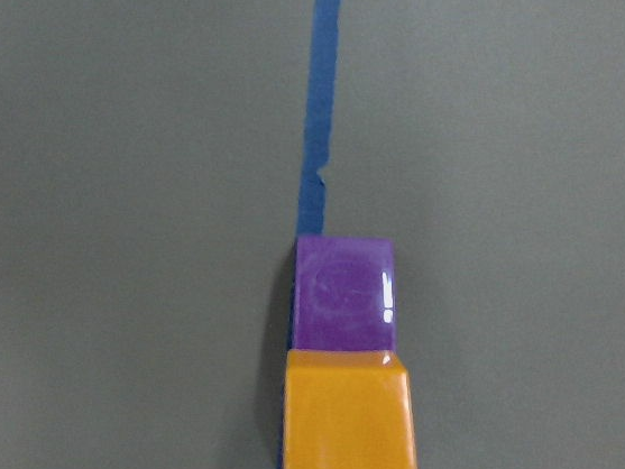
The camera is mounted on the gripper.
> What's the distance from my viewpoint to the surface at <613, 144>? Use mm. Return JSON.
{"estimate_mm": 195}
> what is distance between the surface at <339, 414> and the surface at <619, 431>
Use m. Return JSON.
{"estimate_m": 0.130}
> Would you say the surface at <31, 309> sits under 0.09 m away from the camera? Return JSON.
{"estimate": false}
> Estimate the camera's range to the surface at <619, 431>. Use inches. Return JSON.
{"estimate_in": 7.7}
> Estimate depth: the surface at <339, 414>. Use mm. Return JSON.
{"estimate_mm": 130}
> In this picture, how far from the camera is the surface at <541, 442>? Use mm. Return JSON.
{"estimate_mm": 195}
